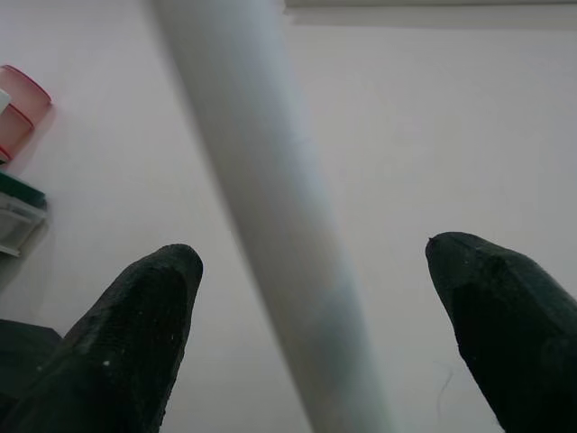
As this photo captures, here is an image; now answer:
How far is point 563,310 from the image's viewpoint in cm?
6.1

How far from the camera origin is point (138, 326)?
0.066 metres

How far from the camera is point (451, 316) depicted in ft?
0.280

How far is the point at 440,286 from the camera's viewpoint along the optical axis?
91mm

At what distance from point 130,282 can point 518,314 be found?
0.074 m

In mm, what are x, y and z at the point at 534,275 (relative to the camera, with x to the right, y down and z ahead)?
(46, 11, 68)

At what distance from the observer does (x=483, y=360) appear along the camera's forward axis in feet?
0.240

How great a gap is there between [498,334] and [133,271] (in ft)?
0.244

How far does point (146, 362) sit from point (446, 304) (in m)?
0.067

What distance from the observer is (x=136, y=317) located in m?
0.067

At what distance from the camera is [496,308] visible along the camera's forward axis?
71 mm

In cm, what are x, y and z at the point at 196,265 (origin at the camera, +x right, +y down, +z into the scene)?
(-2.5, 1.4, 9.9)

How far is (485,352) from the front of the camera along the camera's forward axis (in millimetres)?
73

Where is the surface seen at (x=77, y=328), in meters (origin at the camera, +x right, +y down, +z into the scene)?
(-0.037, 0.020, 0.063)

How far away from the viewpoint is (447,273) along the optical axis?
0.087 meters
